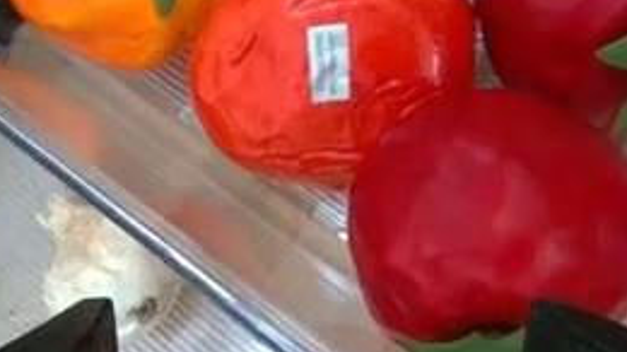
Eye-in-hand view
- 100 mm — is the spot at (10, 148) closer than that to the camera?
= no
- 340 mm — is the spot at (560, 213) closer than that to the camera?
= yes
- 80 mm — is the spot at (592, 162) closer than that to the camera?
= no
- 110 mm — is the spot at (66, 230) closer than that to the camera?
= no
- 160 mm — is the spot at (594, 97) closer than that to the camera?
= no
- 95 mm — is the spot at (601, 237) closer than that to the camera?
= no
